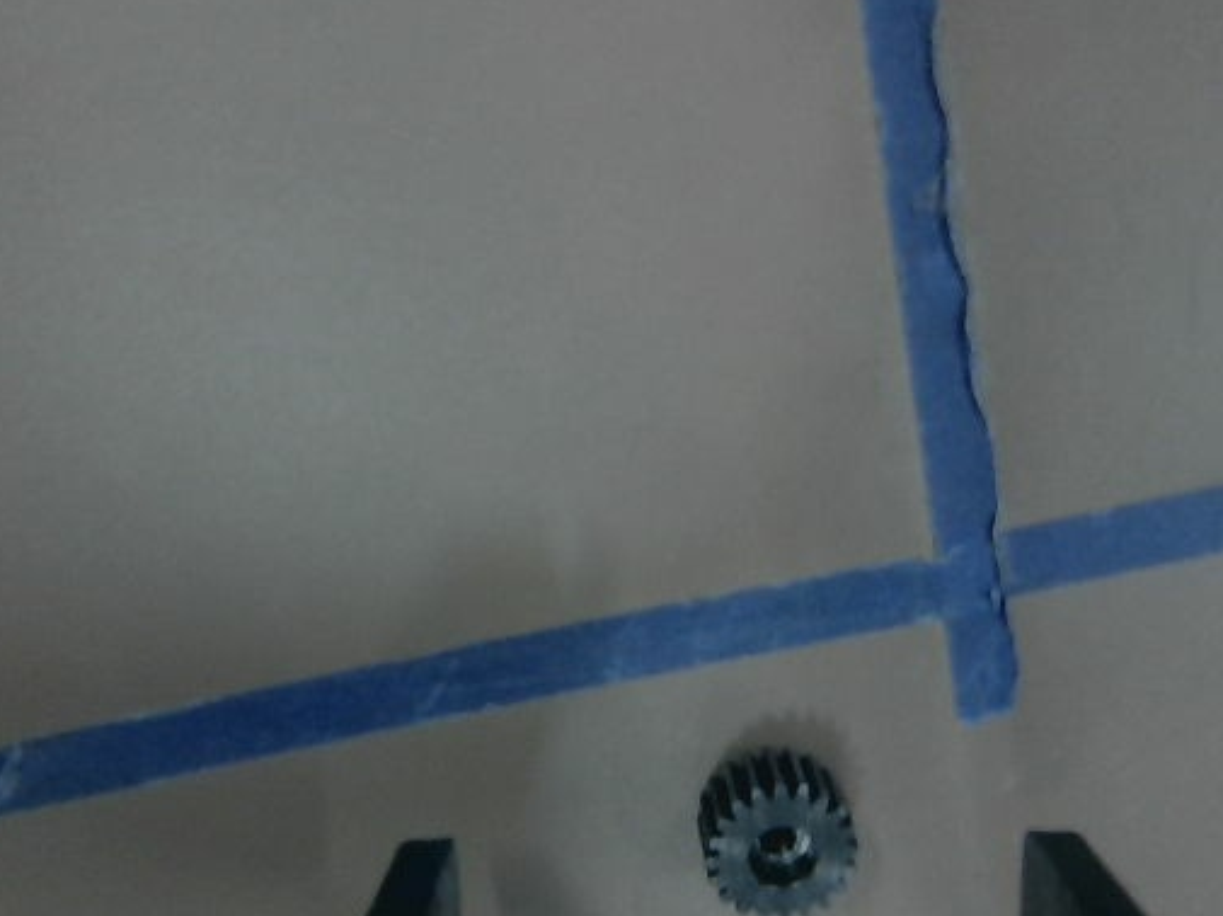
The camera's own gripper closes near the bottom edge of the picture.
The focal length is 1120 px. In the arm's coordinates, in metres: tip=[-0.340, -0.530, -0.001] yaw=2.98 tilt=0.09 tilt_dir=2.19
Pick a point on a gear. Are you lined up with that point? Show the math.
Gear: pixel (778, 844)
Going straight down, the gripper lands at: (735, 877)
Error right in the image ≈ 0.006 m
Error up in the image ≈ 0.004 m
Image right, in the arm's axes = (cos(yaw), sin(yaw)) = (cos(2.98), sin(2.98)) = (-0.987, 0.161)
Image up, in the arm's axes = (-sin(yaw), cos(yaw)) = (-0.161, -0.987)
Move = error right * image right + error up * image up = 0.006 * (-0.987, 0.161) + 0.004 * (-0.161, -0.987) = (-0.007, -0.003) m
Goal = tip + move = (-0.340, -0.530) + (-0.007, -0.003) = (-0.347, -0.533) m
Distance to move = sqrt((-0.007)^2 + (-0.003)^2) = 0.008 m
Lined up (within 0.02 m)? 0.008 < 0.02, so yes
